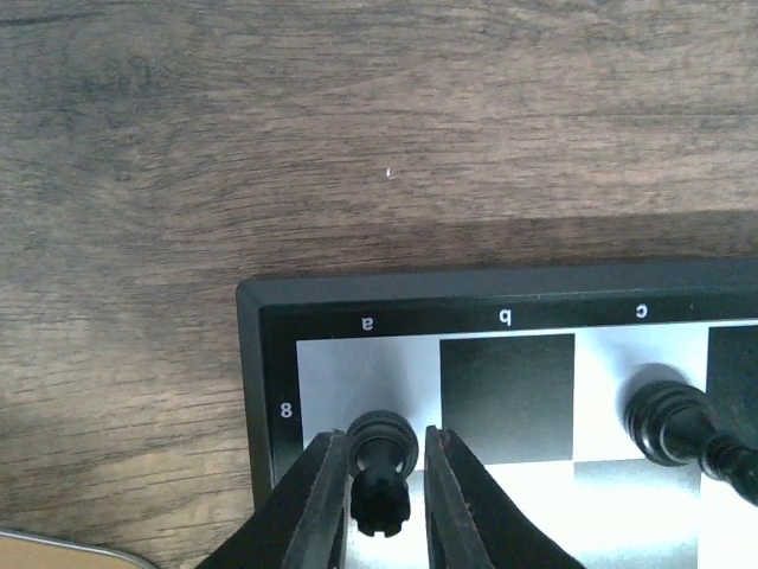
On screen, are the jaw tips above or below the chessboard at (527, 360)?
Below
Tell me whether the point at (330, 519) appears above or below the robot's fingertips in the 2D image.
Below
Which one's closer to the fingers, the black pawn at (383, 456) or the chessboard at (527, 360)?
The black pawn
